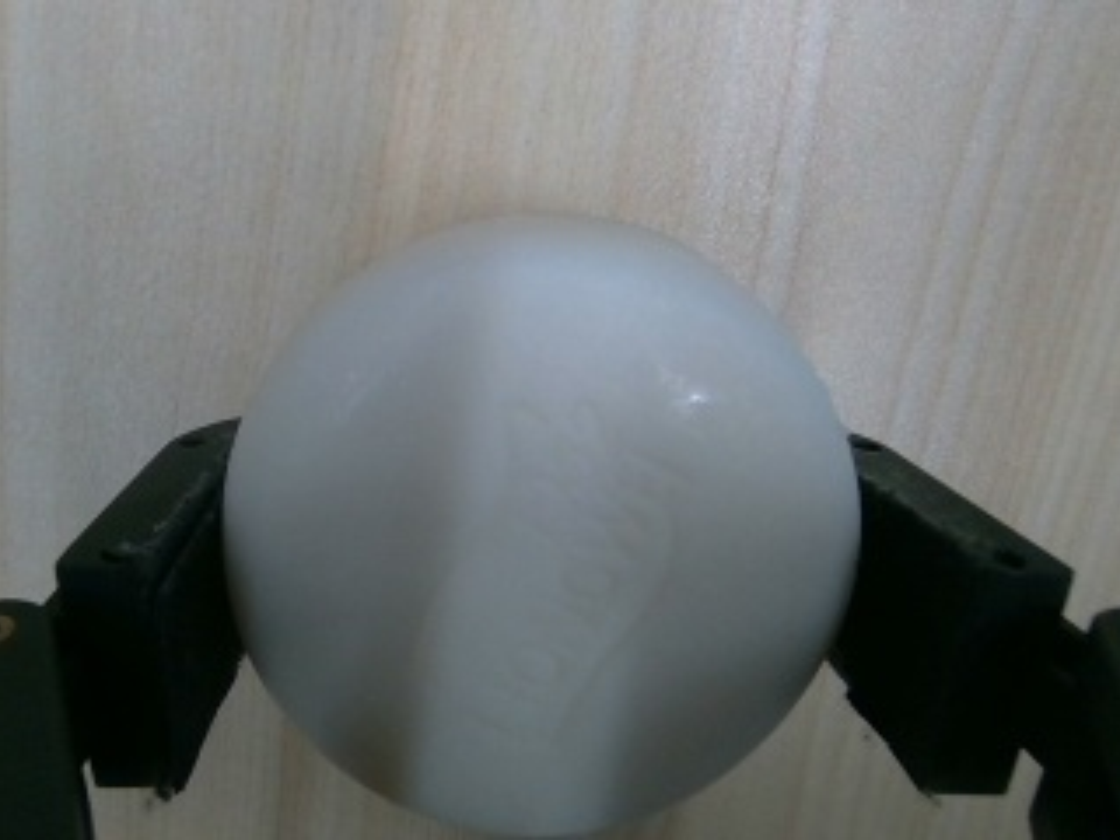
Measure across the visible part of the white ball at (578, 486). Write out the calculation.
Physical size ≈ 6.1 cm
Endpoints: (319, 746), (757, 308)
Size in the image = √((757 − 319)² + (746 − 308)²) = 619 px
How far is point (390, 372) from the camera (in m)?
0.068
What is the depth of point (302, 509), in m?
0.072
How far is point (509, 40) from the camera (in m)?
0.100
